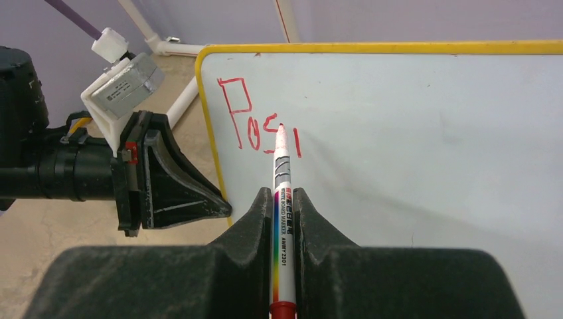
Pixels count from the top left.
(1) How much distance separates the camera from point (178,108) (cm)?
Solution: In this image, the depth of point (178,108) is roughly 56.5 cm.
(2) If you stretched a string from point (497,78) straight to point (486,16), how long would it be (cm)?
Solution: Taking depth into account, point (497,78) and point (486,16) are 32.9 cm apart.
(3) Give me the direct distance from point (526,76) to point (177,109). Use cm.
Solution: The straight-line distance between point (526,76) and point (177,109) is 53.8 cm.
(4) What is the distance between the camera and point (519,80) (cm)?
Solution: The range from the camera to point (519,80) is 15.4 cm.
(5) Along the viewing direction, how far away is point (526,76) (cm)?
Solution: The depth of point (526,76) is 15.2 cm.
(6) Please determine how far apart point (178,108) and point (519,80) are. Use cm.
Solution: Point (178,108) and point (519,80) sit about 53.7 cm from each other.
(7) How far does point (28,254) lie from the point of view of this shot (cm)?
Solution: The z-distance from the camera to point (28,254) is 48.4 cm.
(8) Give me the depth of point (486,16). Use cm.
Solution: Judging by eye, point (486,16) is 39.7 cm from the camera.
